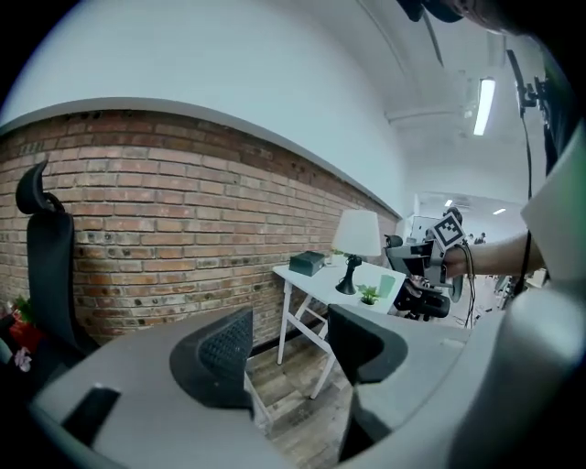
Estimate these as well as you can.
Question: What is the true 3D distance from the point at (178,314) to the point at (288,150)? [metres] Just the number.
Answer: 1.114

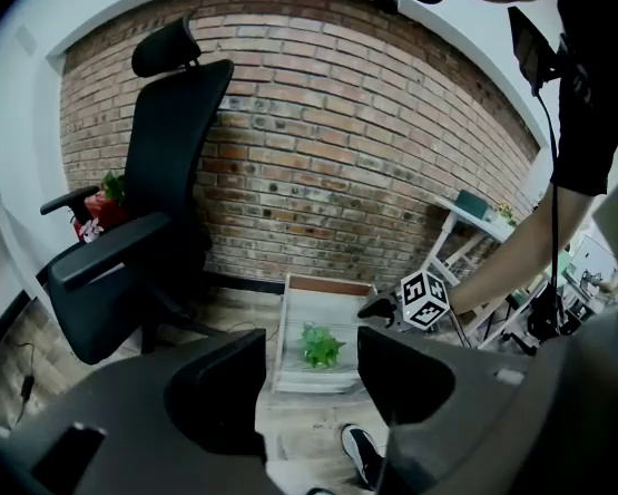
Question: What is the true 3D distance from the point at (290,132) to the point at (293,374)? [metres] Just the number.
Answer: 0.770

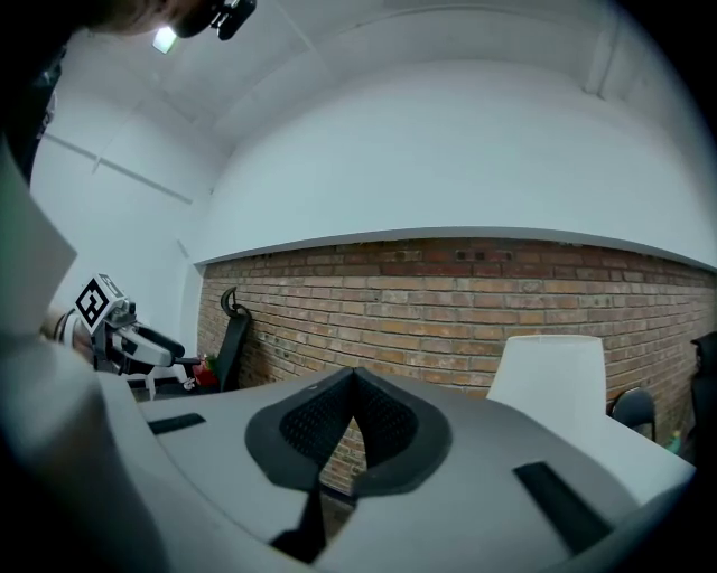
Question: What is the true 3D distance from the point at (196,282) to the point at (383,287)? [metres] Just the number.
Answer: 2.112

